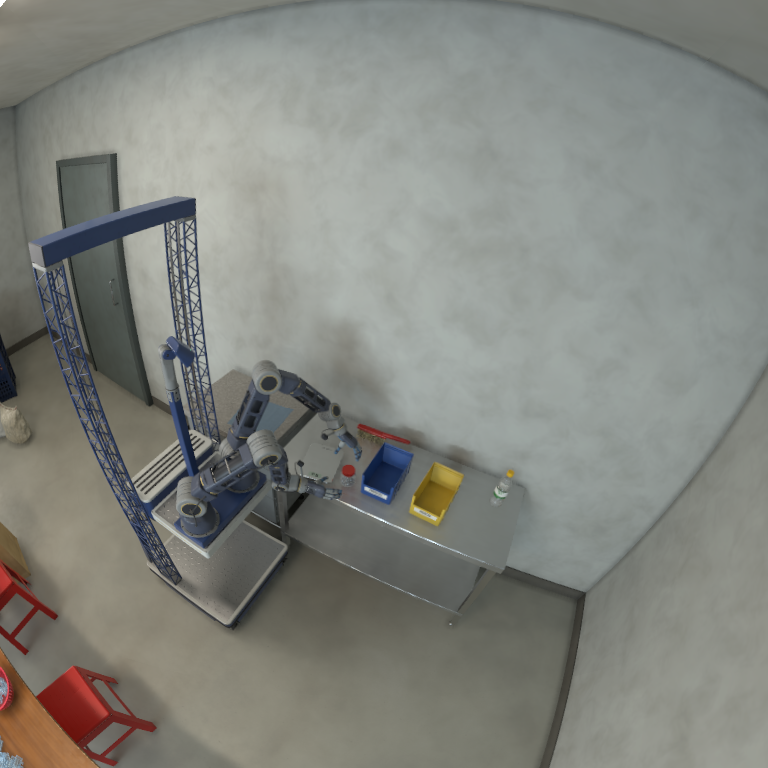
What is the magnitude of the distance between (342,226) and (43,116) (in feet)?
10.85

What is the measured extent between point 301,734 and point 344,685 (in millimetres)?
355

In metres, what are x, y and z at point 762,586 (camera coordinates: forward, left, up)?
(0.708, -1.153, -0.617)

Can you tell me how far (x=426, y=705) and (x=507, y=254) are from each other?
84.41 inches

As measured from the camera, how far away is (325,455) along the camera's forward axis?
1858 millimetres

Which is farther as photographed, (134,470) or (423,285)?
(134,470)

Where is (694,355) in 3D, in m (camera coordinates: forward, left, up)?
(1.213, -1.196, 0.110)

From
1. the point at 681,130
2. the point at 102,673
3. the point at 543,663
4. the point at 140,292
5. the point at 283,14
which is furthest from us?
the point at 140,292

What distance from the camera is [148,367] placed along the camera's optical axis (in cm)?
284.6

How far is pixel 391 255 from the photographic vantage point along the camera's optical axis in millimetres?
1569

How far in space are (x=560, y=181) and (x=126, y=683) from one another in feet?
9.76

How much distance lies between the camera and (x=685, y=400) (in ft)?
4.29

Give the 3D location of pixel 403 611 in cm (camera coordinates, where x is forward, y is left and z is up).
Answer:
(202.6, -11.1, -129.9)

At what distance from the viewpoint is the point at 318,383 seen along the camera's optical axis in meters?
2.10

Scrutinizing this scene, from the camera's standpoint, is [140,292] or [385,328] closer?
[385,328]

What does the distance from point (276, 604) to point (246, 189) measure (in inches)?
85.95

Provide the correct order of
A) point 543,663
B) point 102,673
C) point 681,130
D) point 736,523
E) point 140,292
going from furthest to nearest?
point 140,292 > point 543,663 > point 102,673 > point 736,523 > point 681,130

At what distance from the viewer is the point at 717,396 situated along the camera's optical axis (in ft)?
4.03

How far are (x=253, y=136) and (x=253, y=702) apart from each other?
2.71m

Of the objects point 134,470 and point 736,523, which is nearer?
point 736,523

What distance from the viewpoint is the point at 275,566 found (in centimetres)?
200.6

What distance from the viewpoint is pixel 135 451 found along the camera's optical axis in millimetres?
2642

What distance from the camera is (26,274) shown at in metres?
3.17
